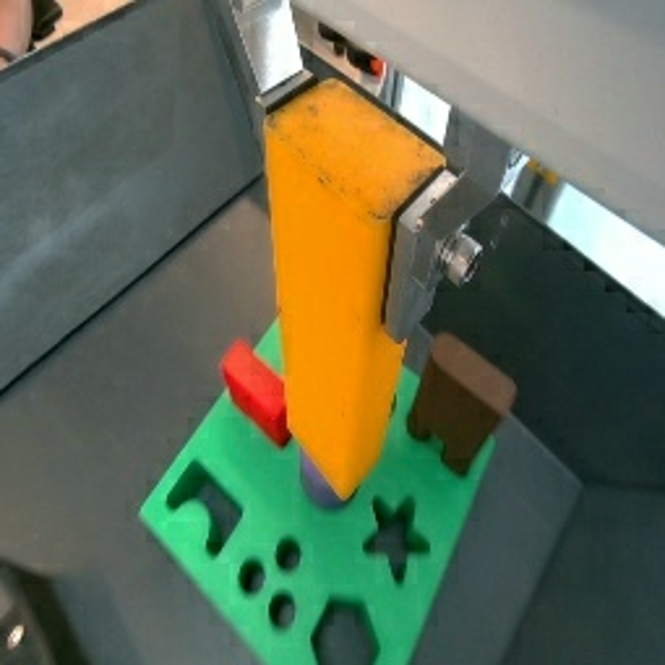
Between point column 588, row 397 and point column 149, row 82, the lens is nearest to point column 588, row 397.
Taking depth into account, point column 452, row 564 and point column 149, row 82 are 54.2 cm apart.
Taking point column 189, row 475 as the reference, point column 48, row 275 is farther away by 8.4 cm.
The camera's distance to point column 452, row 564 comes out to 38.1 cm.
The distance from the camera to point column 410, row 277 is 12.3 cm.
